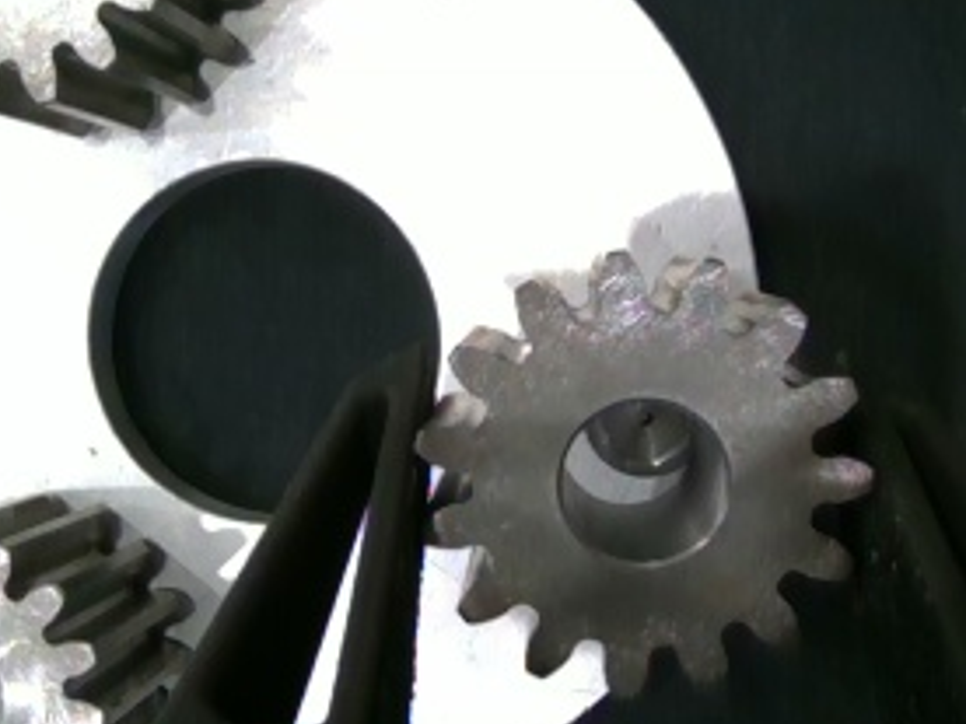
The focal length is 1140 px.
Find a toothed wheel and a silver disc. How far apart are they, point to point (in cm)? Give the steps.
Toothed wheel: pixel (659, 533), depth ≈ 11.3 cm
Silver disc: pixel (467, 78), depth ≈ 15.3 cm
Gap in the image plane ≈ 6.1 cm
Depth gap = 15.3 - 11.3 = 4.0 cm
Distance = √(gap in the image plane² + depth gap²) = √(6.1² + 4.0²) = 7.3 cm
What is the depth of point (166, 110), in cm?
15.5
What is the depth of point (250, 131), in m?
0.155
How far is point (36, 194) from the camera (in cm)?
15.8
